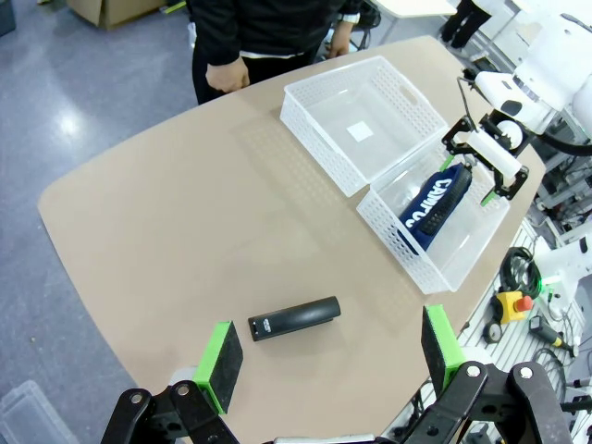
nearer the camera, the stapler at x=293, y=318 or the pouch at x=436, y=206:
the stapler
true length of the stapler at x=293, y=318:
0.12 metres
